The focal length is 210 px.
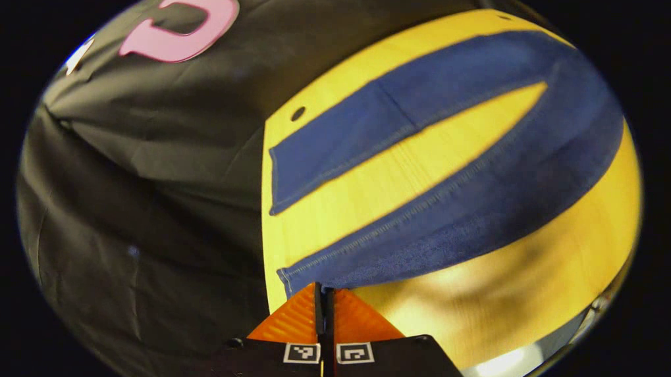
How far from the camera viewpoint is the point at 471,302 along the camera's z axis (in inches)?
5.83

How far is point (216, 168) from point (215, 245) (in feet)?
0.977

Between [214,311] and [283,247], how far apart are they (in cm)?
40.2

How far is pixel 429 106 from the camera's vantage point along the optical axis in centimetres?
28.2

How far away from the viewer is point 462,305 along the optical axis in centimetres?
15.3

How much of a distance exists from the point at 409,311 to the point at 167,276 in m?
0.594

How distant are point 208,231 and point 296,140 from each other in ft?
1.606

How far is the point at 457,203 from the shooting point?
202mm

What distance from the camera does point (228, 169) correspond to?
25.61 inches

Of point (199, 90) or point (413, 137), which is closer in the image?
point (413, 137)

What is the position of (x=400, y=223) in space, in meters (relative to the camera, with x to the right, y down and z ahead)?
(0.075, 0.045, 0.233)

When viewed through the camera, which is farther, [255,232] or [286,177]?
[255,232]

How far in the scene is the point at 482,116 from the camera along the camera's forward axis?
0.223 meters

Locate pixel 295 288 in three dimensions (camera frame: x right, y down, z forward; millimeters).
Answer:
(-56, 164, 270)

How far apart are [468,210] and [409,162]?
10.8 centimetres

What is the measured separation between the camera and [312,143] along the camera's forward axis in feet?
1.359

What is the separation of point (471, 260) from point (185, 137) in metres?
0.718

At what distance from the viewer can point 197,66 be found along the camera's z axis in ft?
1.130

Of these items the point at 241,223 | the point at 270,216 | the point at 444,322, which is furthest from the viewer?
the point at 241,223

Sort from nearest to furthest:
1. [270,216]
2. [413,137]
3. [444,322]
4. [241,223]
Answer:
[444,322], [413,137], [270,216], [241,223]

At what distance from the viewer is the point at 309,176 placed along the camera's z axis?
36.8 cm

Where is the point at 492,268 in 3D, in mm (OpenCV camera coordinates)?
(160, 86, 153)

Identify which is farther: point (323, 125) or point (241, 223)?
point (241, 223)
